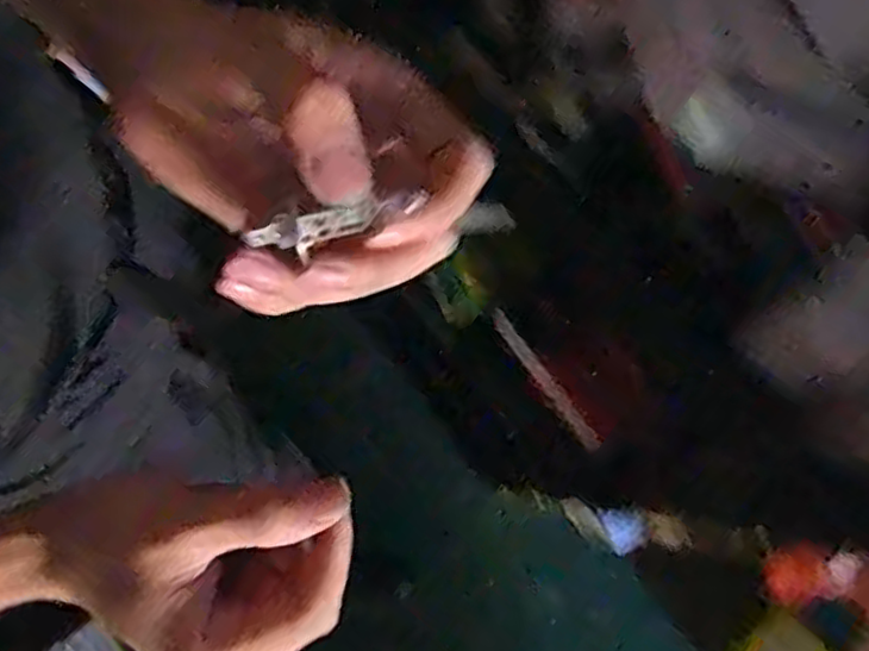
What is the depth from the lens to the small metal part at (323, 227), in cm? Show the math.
Edges: (245, 246), (425, 194)
Real size across the view: about 5.6 cm
Size in the image = sqrt((425 - 245)^2 + (246 - 194)^2) = 187 px
Focal length: about 810 px
Depth = focal length * real size / size in the image = 810 * 5.6 / 187 = 24.3 cm
